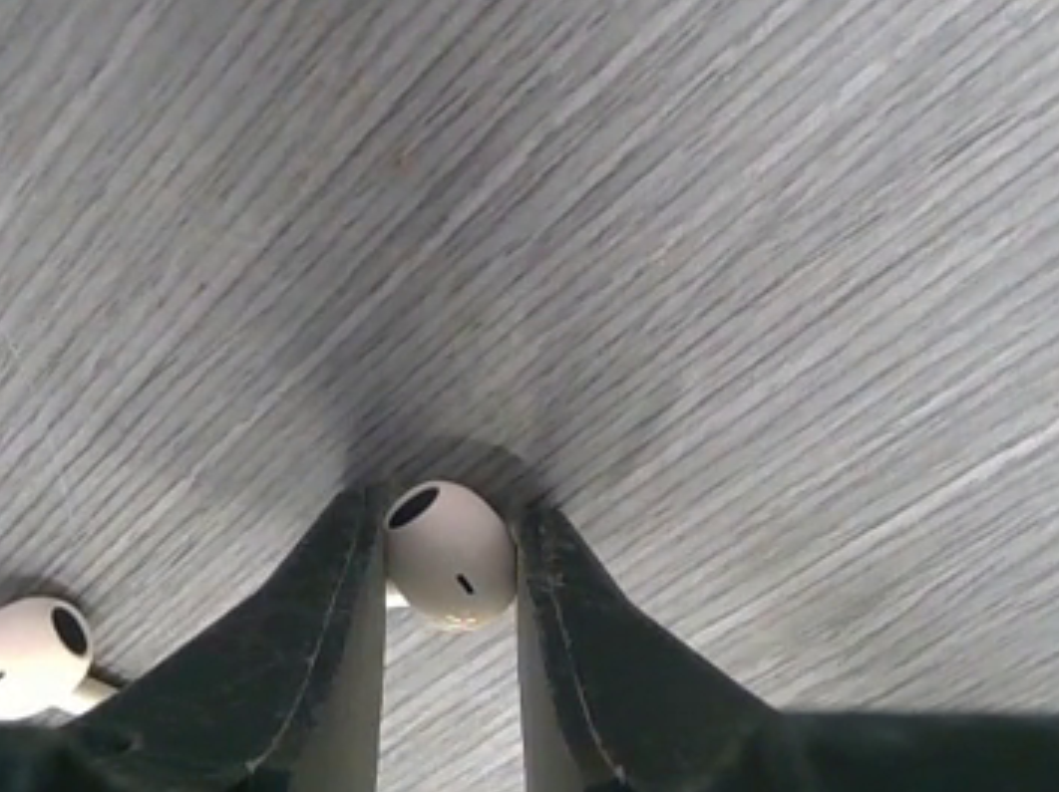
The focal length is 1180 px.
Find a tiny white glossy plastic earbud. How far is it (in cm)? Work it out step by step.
Location: (456, 554)
Edges: (450, 482), (450, 629)
Size in the image = 629 - 482 = 147 px
True size ≈ 1.8 cm
Distance = focal length × true size / size in the image = 1180 × 1.8 / 147 = 14.4 cm
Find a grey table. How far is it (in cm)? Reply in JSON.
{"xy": [857, 34], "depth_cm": 10.9}
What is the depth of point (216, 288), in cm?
13.0
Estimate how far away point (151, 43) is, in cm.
11.3
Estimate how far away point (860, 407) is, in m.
0.136
